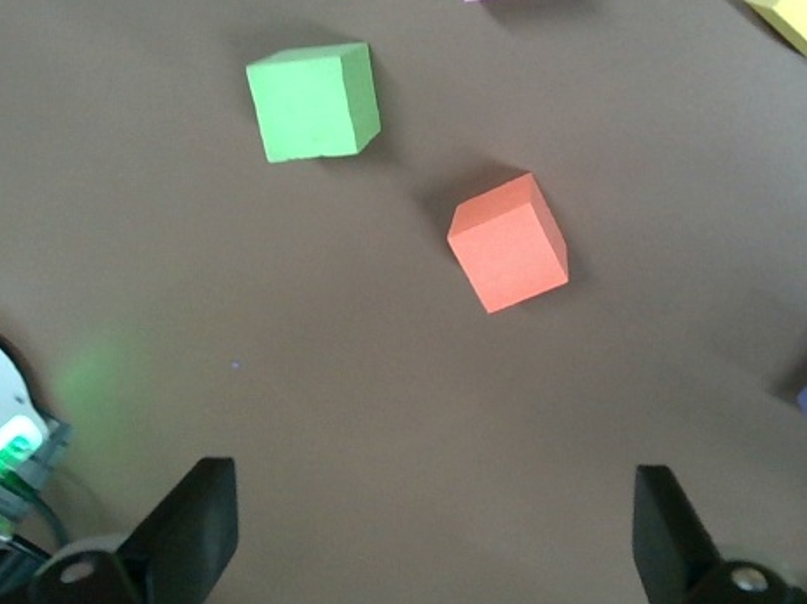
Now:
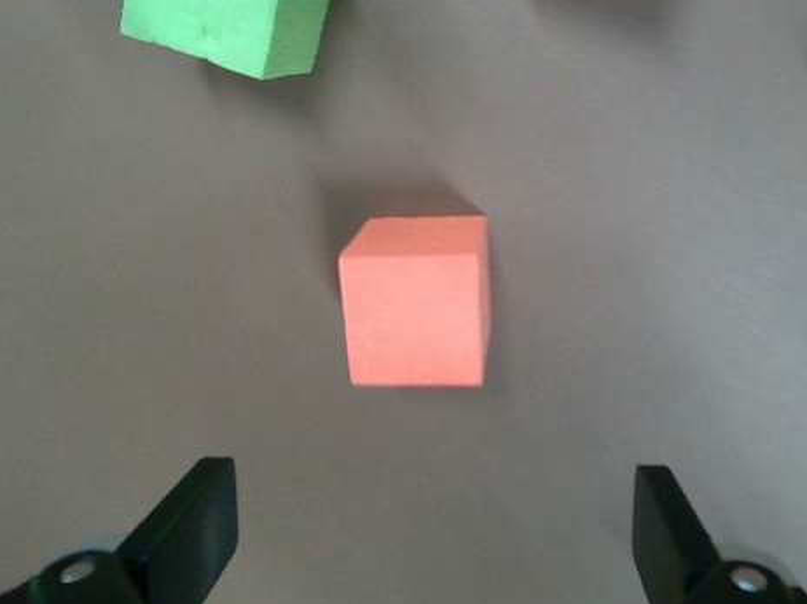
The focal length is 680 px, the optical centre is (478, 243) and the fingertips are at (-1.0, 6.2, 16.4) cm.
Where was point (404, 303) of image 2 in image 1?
[499, 249]
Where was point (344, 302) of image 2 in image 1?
[463, 265]
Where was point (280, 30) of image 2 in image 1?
[355, 118]
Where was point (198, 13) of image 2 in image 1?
[307, 131]
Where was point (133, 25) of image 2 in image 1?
[274, 154]
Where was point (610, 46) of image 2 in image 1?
[564, 28]
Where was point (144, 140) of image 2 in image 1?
[302, 219]
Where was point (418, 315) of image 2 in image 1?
[510, 253]
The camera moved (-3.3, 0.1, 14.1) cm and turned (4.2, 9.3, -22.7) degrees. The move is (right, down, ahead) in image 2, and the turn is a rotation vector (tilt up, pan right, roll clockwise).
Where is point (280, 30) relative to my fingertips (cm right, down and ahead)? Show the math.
Match in image 1: (355, 118)
Lens distortion: small
With the camera's turn undone = (355, 118) rotated by (-4.2, -9.3, 22.7) degrees = (292, 104)
Parallax in y = 104 - 30 = 74 px
Pixels from centre = 104 - 243 = -139 px
Depth = (focal length * move down - pixels from centre * move ahead) / parallax = (680 * 0.1 - (-139) * 14.1) / 74 = (68 - (-1959.9)) / 74 = 2027.9 / 74 = 27.4 cm
Right of the camera = (x - centre x) * depth / focal length = (280 - 478) * 27.4 / 680 = -8.0 cm
Down from the camera = (y - centre y) * depth / focal length = (30 - 243) * 27.4 / 680 = -8.6 cm
Offset = (right, down, depth) - fingertips = (-8.0, -8.6, 27.4) - (-1.0, 6.2, 16.4) = (-7.0, -14.8, 11.0) cm
Is that point where the fingertips would close? no
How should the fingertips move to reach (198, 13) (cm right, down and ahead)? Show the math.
Match in image 1: (307, 131)
Lens distortion: small
With the camera's turn undone = (307, 131) rotated by (-4.2, -9.3, 22.7) degrees = (240, 95)
Parallax in y = 95 - 13 = 82 px
Pixels from centre = 95 - 243 = -148 px
Depth = (focal length * move down - pixels from centre * move ahead) / parallax = (680 * 0.1 - (-148) * 14.1) / 82 = (68 - (-2086.8)) / 82 = 2154.8 / 82 = 26.3 cm
Right of the camera ~ -11.0 cm
Down from the camera ~ -9.0 cm
Offset = (right, down, depth) - fingertips = (-11.0, -9.0, 26.3) - (-1.0, 6.2, 16.4) = (-10.0, -15.2, 9.9) cm
Is that point where the fingertips would close? no
